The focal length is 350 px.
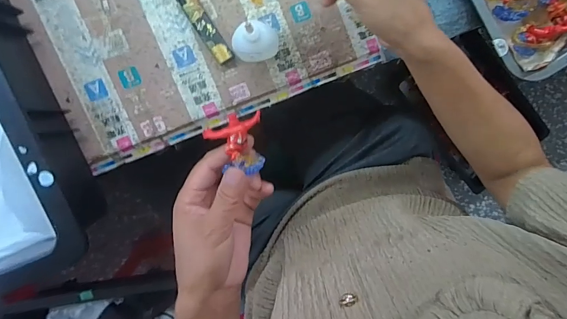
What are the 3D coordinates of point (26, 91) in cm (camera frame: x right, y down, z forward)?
(-24.1, -6.6, 35.6)

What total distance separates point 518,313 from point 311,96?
401mm

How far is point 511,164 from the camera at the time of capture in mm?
345

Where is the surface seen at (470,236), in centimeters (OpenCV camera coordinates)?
(16.0, 6.6, 28.4)

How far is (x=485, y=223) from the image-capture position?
11.50 inches

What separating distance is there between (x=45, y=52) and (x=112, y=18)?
75 millimetres

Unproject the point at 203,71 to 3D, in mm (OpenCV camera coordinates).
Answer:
(-83, -94, 377)

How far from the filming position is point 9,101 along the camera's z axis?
0.290m

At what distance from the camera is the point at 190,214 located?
0.309 meters

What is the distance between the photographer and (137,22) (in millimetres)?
369

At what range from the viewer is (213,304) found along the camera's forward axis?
12.40 inches

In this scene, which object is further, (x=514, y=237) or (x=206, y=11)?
(x=206, y=11)

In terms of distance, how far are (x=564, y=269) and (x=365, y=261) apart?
0.486ft

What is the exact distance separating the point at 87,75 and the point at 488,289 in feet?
1.328

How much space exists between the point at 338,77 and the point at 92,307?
62.4 centimetres

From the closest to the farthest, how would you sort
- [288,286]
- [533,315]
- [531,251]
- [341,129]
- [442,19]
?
1. [533,315]
2. [531,251]
3. [288,286]
4. [442,19]
5. [341,129]

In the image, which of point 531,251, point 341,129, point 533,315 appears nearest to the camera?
point 533,315

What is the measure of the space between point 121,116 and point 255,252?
263mm

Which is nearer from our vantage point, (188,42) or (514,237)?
(514,237)

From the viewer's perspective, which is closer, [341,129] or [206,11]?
[206,11]

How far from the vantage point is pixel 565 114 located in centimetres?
105.7

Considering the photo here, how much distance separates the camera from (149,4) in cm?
36.6

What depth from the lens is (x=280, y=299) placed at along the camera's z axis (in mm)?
309
